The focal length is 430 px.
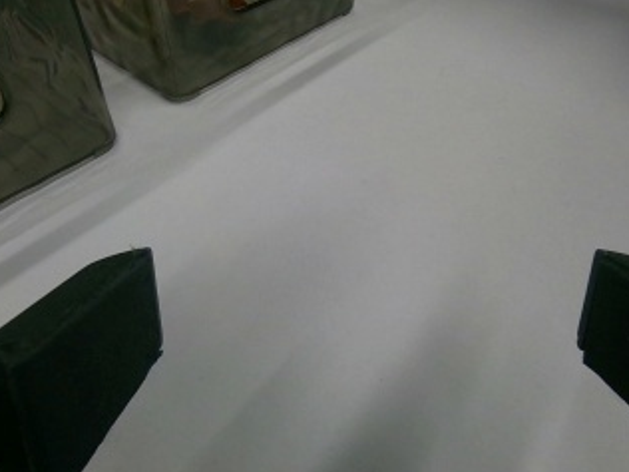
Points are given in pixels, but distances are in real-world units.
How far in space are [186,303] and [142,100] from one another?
4.53 inches

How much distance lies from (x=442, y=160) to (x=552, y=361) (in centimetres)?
10.0

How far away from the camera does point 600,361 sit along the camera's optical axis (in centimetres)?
7.9

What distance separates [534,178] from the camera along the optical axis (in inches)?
7.93

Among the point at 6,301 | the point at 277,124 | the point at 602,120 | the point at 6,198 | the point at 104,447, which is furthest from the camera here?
the point at 602,120

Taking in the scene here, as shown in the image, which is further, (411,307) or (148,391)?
(411,307)

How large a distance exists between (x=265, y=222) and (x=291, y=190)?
0.020 metres

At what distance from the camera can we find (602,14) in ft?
1.038

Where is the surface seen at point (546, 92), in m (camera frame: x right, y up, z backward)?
(0.136, 0.084, -0.247)

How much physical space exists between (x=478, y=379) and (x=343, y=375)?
1.78 inches

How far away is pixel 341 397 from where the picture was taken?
133mm

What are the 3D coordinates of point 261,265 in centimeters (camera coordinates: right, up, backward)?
(-1.9, -1.1, -16.0)

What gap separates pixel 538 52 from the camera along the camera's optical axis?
0.900 feet

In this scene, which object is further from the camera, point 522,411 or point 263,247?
point 263,247

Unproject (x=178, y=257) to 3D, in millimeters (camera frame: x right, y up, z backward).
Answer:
(-49, -8, -159)

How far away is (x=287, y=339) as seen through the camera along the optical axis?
0.471 ft

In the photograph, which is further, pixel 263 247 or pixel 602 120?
pixel 602 120

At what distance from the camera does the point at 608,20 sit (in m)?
0.311

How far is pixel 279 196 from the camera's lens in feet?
0.594

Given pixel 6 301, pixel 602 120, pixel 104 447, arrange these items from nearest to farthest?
pixel 104 447 < pixel 6 301 < pixel 602 120

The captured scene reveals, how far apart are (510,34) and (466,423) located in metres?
0.262

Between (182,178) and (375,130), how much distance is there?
0.094 meters

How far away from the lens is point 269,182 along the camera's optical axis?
18.5cm
